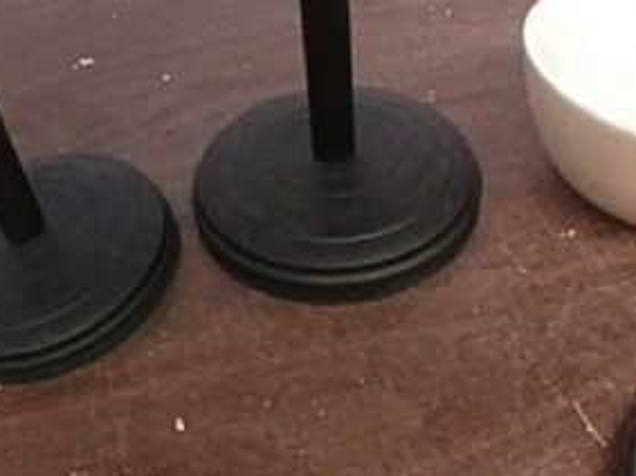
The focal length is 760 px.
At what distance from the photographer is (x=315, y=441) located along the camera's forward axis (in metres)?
0.227

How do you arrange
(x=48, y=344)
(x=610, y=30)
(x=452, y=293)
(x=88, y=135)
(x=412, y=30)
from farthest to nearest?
(x=412, y=30), (x=88, y=135), (x=610, y=30), (x=452, y=293), (x=48, y=344)

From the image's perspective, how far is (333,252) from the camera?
0.258 metres

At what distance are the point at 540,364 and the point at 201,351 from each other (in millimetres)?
114

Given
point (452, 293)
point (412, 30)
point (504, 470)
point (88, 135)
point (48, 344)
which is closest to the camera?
point (504, 470)

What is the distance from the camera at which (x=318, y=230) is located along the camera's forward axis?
0.264 m

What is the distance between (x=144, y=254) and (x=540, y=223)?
5.87 inches

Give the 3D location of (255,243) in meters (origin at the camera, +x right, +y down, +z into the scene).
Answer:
(-0.022, 0.002, 0.265)

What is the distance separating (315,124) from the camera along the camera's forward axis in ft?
0.896

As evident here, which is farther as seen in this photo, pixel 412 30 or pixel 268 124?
pixel 412 30

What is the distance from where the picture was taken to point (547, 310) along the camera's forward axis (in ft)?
0.838

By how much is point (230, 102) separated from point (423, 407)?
184 millimetres

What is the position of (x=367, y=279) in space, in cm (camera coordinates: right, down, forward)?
(1.7, 1.4, 25.6)

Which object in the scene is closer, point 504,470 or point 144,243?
point 504,470

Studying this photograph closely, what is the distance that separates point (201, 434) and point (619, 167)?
0.526ft

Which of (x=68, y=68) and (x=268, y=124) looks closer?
(x=268, y=124)

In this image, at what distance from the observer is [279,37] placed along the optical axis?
0.390 m

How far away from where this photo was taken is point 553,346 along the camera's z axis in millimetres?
244

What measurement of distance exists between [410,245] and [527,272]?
0.151ft

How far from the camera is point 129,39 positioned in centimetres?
40.5

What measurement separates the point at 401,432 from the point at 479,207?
0.104 m

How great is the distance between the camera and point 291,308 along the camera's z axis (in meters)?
0.265

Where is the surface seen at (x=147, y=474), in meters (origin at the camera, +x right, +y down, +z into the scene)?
(-0.053, 0.073, 0.222)
